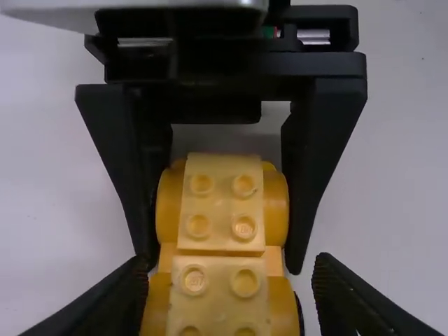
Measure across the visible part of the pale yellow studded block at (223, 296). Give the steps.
Actual size ≈ 3.2 cm
Edge pixels: (170, 296), (267, 296)
Size in the image = 267 - 170 = 97 px
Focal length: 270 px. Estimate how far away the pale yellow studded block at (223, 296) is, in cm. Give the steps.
Distance = focal length × actual size / size in the image = 270 × 3.2 / 97 = 8.9 cm
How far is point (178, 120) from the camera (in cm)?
13.4
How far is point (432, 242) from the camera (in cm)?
14.2
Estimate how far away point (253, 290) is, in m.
0.089
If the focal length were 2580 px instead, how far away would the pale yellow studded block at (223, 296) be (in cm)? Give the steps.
Distance = focal length × actual size / size in the image = 2580 × 3.2 / 97 = 85.1 cm
